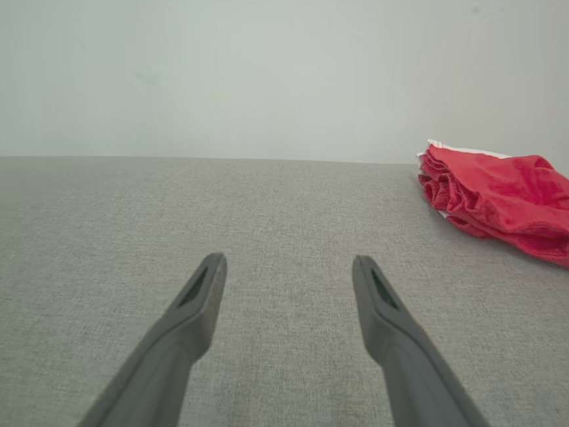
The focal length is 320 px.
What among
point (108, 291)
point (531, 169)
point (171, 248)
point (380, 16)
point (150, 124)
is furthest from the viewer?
point (150, 124)

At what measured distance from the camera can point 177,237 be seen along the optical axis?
0.858 ft

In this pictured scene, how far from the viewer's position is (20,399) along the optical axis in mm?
163

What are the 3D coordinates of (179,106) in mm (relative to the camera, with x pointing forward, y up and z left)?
(595, 196, 192)

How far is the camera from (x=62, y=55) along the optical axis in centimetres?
56.0

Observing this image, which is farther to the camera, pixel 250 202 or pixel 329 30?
pixel 329 30

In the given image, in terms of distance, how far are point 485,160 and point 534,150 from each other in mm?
417

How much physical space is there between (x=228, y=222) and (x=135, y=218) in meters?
0.081

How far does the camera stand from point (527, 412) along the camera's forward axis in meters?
0.161

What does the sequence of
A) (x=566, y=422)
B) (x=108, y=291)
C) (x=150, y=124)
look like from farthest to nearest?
(x=150, y=124) → (x=108, y=291) → (x=566, y=422)

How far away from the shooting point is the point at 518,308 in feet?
0.703

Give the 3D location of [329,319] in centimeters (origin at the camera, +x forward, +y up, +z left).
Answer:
(20.3, -6.7, -2.8)

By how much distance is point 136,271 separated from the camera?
0.229m

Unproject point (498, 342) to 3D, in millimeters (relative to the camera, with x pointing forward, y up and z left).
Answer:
(193, -80, -132)

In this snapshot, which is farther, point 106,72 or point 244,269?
point 106,72

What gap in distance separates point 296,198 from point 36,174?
0.310 m

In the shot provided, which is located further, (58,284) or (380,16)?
(380,16)

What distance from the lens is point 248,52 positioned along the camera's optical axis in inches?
21.44

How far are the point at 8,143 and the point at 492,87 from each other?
934 millimetres

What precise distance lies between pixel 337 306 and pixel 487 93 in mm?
547

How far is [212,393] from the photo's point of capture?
167 millimetres

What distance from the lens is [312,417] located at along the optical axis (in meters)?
0.159

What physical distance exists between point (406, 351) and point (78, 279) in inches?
8.98
